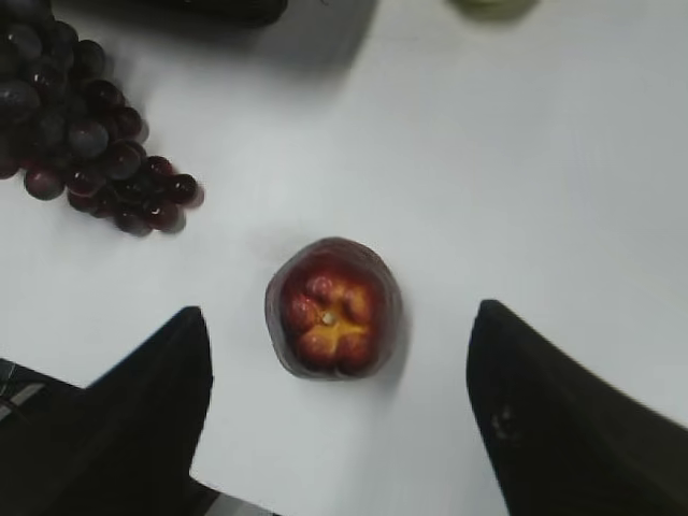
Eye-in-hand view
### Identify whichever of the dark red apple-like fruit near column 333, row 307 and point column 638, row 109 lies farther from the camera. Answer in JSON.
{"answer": "point column 638, row 109"}

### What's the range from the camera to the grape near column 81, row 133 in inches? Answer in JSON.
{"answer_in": 9.7}

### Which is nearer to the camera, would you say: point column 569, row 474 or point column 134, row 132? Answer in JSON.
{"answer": "point column 569, row 474"}

